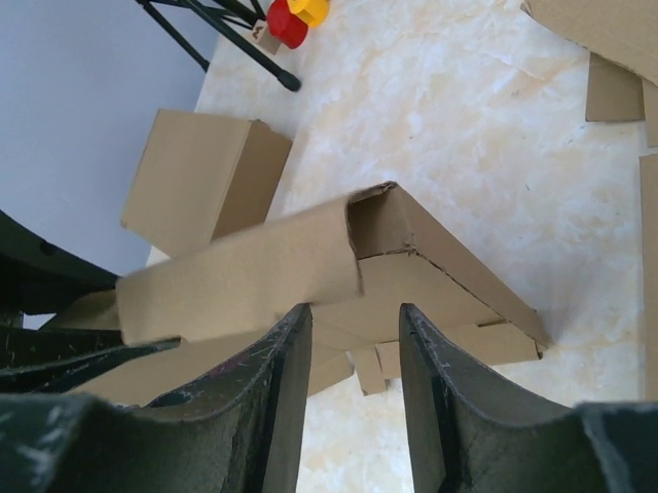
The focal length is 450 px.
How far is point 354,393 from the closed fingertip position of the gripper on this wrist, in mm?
272

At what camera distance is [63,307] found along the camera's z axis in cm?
23.1

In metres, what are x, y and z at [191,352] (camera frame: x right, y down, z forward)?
(-0.062, 0.049, 0.208)

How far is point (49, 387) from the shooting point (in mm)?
206

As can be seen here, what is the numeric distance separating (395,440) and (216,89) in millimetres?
581

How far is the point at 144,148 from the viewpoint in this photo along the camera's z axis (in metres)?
0.684

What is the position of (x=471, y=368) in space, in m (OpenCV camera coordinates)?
(0.029, 0.025, 0.088)

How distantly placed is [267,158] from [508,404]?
0.483m

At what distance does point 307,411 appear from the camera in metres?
0.429

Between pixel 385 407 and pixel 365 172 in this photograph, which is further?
pixel 365 172

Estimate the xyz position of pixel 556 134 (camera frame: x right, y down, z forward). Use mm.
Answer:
(172, -85, 320)

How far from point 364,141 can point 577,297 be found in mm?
259

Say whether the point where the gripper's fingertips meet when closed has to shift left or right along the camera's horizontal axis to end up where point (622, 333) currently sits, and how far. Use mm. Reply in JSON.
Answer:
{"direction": "right", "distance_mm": 175}

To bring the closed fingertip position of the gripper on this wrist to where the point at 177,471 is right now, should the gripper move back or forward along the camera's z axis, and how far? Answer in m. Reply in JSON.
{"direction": "back", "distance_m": 0.099}

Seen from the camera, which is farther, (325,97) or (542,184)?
(325,97)

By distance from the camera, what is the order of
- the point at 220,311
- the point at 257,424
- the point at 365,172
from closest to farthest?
the point at 257,424, the point at 220,311, the point at 365,172

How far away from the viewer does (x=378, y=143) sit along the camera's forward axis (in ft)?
1.457

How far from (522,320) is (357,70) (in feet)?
1.137

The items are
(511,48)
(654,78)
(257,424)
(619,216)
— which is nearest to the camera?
(257,424)

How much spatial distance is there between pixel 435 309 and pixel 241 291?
126mm

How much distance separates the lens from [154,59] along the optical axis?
0.728m

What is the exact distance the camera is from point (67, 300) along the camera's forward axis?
0.229 m

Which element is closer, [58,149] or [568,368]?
[568,368]

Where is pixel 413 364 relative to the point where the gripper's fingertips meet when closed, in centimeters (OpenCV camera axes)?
(1.1, 0.7, -4.3)

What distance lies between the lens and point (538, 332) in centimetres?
28.2

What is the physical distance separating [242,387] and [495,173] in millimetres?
319

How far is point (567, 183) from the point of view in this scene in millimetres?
307
